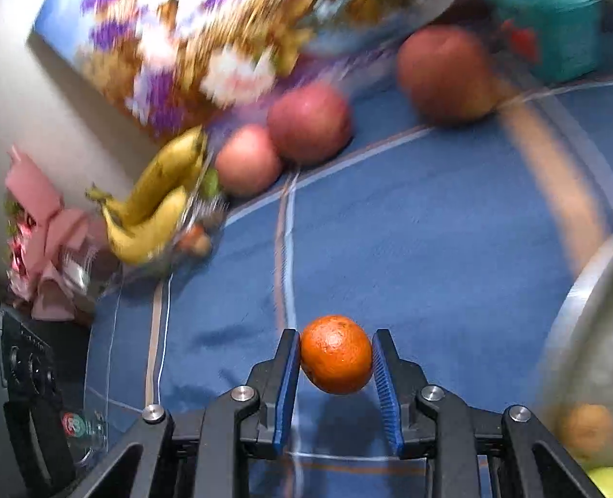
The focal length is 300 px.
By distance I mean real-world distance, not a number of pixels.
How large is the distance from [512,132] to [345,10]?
179 millimetres

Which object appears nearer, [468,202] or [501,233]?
[501,233]

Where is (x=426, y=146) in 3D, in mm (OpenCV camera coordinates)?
(89, -79, 201)

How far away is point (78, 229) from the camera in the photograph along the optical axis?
1.255 ft

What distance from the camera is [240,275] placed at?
26.9 cm

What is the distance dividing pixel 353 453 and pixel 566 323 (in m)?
0.138

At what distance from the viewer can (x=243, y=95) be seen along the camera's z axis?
0.286 meters

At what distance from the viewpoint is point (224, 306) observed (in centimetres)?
26.7

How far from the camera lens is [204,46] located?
0.784ft

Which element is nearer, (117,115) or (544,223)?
(544,223)

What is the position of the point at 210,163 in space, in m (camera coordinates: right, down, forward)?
(-0.106, -0.093, 0.305)

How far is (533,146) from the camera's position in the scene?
0.146 metres

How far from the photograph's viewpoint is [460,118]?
0.181 metres

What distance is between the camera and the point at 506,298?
0.426ft

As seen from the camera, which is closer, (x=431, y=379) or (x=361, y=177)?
(x=431, y=379)

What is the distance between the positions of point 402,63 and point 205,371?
0.309m

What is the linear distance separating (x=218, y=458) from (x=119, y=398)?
1.492 feet
